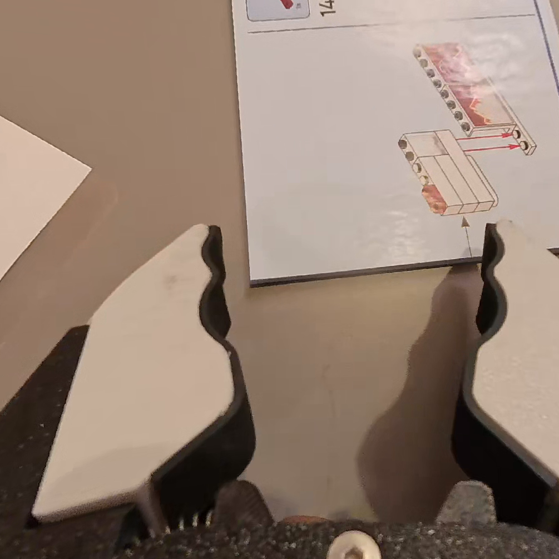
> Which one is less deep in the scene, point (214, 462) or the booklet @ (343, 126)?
Point (214, 462)
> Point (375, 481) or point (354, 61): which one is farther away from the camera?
Point (354, 61)
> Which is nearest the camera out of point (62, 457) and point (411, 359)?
Point (62, 457)
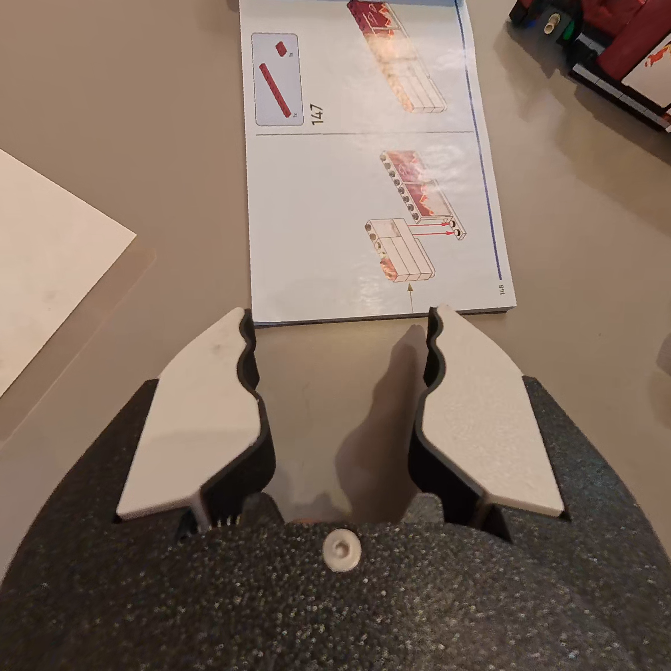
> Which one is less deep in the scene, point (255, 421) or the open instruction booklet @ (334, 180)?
Point (255, 421)
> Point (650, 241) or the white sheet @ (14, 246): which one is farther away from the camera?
Point (650, 241)
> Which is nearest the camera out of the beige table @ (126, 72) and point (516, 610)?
Point (516, 610)
